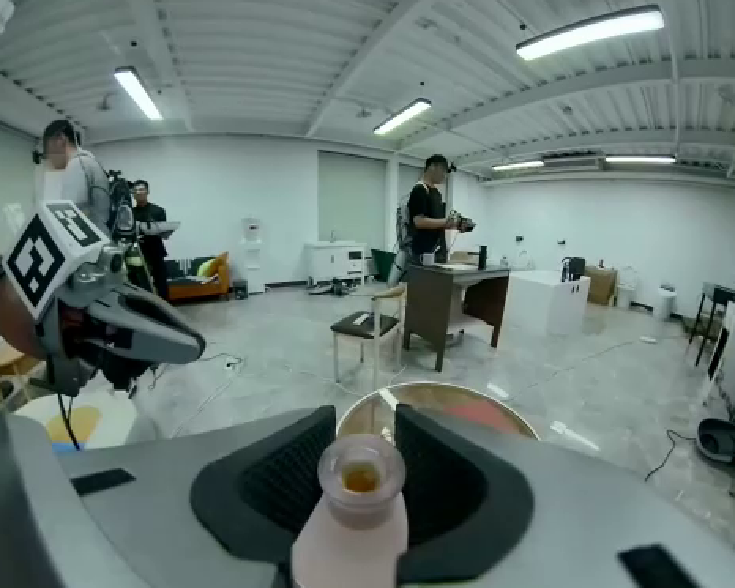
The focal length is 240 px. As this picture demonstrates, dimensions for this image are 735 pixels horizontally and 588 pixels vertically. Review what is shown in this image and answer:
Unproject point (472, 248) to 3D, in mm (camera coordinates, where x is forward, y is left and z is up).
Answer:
(6271, -2941, 1267)

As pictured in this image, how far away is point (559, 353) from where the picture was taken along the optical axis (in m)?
1.961

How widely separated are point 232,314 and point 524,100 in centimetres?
475.0

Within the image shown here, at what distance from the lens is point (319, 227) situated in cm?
436.7

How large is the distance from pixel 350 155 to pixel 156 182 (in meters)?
3.574

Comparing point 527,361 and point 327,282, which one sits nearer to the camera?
point 527,361

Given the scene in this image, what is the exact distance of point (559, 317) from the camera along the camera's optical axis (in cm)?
250.3

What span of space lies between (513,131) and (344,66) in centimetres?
322.6

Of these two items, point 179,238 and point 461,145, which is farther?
point 461,145

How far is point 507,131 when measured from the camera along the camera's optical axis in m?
3.448

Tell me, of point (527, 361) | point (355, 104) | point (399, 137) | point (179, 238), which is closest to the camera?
point (527, 361)

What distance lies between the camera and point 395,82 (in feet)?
7.838

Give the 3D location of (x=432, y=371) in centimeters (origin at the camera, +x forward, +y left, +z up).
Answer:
(180.3, -51.4, -61.3)

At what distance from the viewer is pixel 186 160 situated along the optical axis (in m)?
3.040

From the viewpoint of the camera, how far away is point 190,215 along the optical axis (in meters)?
3.271

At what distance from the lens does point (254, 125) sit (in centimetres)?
324.2

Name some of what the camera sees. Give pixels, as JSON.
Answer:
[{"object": "pale pink bottle-like container", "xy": [347, 549]}]

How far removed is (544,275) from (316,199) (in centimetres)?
398.7
